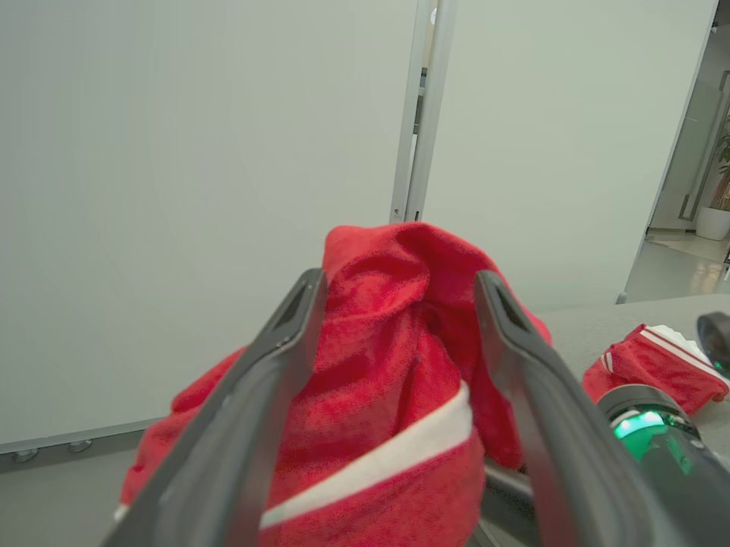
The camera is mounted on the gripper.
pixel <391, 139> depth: 0.737 m
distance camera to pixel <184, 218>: 0.631 m
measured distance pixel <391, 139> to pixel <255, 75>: 0.276 m
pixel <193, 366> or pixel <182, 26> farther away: pixel <193, 366>
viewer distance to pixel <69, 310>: 0.608 m
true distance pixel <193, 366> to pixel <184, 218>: 0.286 m
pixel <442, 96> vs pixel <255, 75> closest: pixel <255, 75>
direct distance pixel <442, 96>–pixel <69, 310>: 0.775 m
